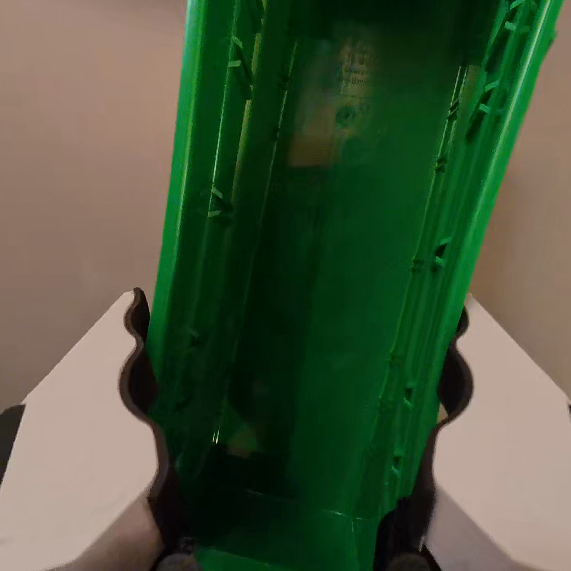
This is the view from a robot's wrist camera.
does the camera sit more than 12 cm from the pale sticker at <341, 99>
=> yes
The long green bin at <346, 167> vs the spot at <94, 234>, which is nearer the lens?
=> Closer: the long green bin at <346, 167>
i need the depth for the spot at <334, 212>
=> Estimated at 19.2 cm.
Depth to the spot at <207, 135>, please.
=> The camera is 13.6 cm from the spot at <207, 135>.
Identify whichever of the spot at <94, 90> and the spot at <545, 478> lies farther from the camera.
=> Looks like the spot at <94, 90>.
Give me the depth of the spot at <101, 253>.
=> 40.6 cm or so.
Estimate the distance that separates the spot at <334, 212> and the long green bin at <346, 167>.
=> My estimate is 1.9 cm.
